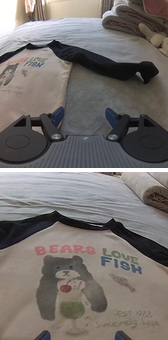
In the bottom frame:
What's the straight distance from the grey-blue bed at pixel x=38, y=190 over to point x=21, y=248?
43.4 cm

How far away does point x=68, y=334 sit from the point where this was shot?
17.8 cm

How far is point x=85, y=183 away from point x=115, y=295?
81.1 cm

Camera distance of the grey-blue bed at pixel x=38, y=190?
63.6 cm

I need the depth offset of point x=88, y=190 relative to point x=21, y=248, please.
46.6 cm

